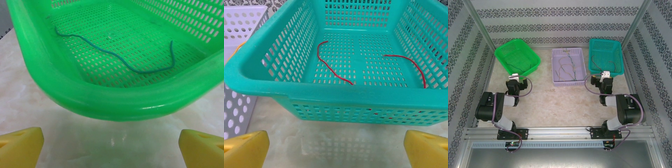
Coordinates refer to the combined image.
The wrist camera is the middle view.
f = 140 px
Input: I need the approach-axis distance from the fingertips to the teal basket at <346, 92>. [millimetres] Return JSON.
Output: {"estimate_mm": 15}
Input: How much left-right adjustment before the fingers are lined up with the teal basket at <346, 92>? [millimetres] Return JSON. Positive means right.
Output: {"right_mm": 7}
